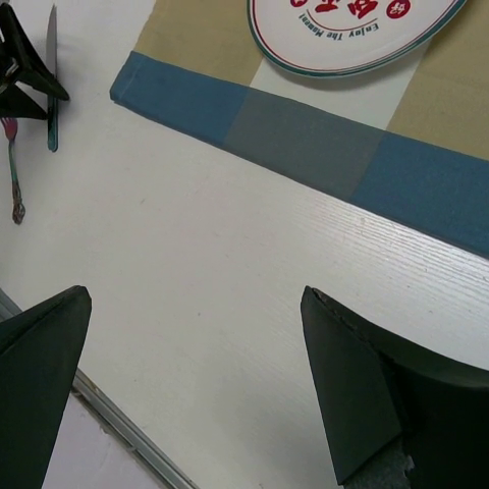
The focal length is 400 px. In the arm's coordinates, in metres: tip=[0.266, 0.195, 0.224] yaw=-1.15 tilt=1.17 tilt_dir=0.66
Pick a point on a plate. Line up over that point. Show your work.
Plate: pixel (355, 32)
Where the gripper would land: (328, 319)
Gap right in the image ≈ 0.040 m
Gap up in the image ≈ 0.251 m
Image right, in the arm's axes = (cos(yaw), sin(yaw)) = (cos(-1.15), sin(-1.15)) = (0.408, -0.913)
Image up, in the arm's axes = (-sin(yaw), cos(yaw)) = (0.913, 0.408)
Move = gap right × image right + gap up × image up = 0.040 × (0.408, -0.913) + 0.251 × (0.913, 0.408) = (0.245, 0.066) m
Target = tip + move = (0.266, 0.195) + (0.245, 0.066) = (0.511, 0.261) m
Length of the move = √(0.245² + 0.066²) = 0.254 m
Already lined up (within 0.02 m)? 0.254 ≥ 0.02, so no
